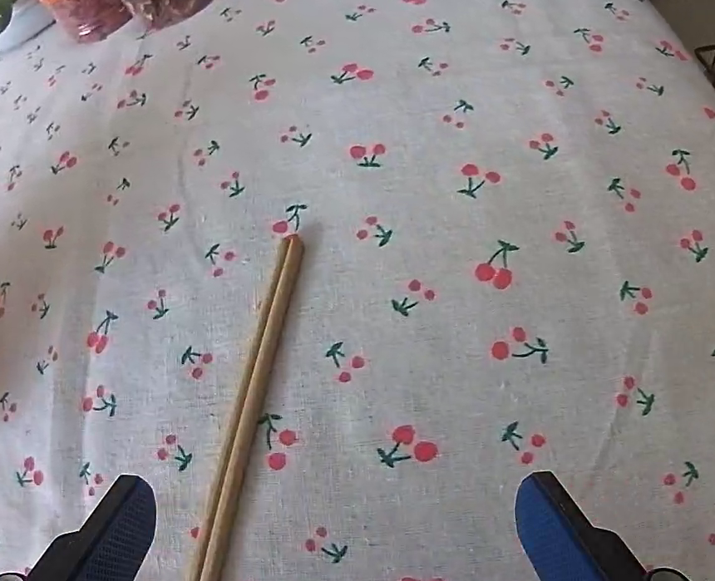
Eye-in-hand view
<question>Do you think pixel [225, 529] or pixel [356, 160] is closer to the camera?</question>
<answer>Pixel [225, 529].</answer>
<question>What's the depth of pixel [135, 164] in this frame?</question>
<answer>21.5 cm.</answer>
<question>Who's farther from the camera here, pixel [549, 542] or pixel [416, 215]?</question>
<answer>Pixel [416, 215].</answer>
